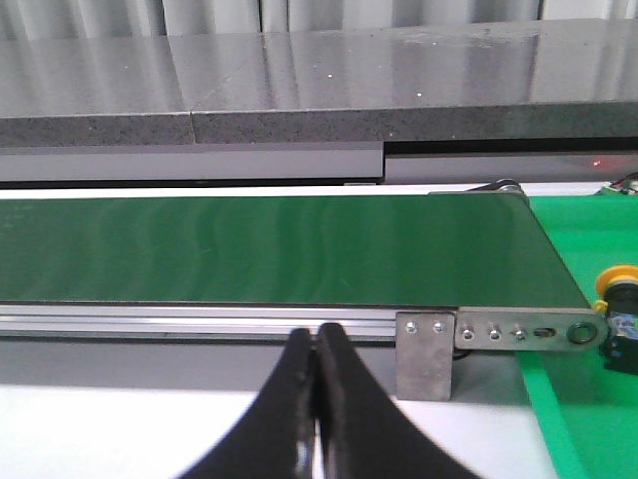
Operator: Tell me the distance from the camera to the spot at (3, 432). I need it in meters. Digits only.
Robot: 0.319
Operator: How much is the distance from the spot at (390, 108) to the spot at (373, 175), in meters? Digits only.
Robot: 0.087
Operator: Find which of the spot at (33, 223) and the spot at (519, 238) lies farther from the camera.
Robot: spot at (33, 223)
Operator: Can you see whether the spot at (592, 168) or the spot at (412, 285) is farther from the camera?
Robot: spot at (592, 168)
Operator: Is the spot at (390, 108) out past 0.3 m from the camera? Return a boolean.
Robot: True
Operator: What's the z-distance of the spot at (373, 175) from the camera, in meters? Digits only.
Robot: 0.597
